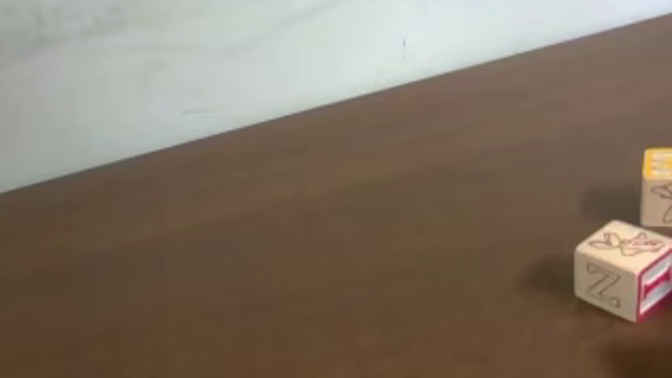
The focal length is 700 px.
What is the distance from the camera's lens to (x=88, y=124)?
60.8 centimetres

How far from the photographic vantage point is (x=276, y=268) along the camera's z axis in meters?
0.432

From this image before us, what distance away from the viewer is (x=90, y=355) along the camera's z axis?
1.269 ft

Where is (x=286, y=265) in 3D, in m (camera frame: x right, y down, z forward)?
(-0.032, 0.048, 0.432)

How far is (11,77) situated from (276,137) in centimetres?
23.9

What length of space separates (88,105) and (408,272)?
0.347m

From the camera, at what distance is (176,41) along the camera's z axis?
590 millimetres

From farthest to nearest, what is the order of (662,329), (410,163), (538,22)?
(538,22) → (410,163) → (662,329)

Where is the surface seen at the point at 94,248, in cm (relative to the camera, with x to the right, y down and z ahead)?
(-17.9, 4.4, 49.3)

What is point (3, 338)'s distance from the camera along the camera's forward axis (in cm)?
41.6

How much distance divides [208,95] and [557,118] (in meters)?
0.284

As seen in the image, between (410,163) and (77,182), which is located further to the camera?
(77,182)

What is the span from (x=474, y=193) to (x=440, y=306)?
0.369 feet

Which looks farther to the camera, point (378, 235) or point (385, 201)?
point (385, 201)

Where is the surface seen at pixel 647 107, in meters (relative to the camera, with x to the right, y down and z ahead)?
(0.207, -0.054, 0.522)

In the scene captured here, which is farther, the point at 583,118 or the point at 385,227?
the point at 583,118

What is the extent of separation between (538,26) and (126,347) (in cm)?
45.0

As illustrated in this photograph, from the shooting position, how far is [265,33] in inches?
23.68

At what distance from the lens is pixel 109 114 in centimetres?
60.7

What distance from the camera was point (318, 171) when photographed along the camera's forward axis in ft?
1.740

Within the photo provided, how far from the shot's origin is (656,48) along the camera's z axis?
1.975 feet

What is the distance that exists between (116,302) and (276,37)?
28.1 cm

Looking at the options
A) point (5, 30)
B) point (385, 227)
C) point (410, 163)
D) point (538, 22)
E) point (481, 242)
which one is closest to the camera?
point (481, 242)
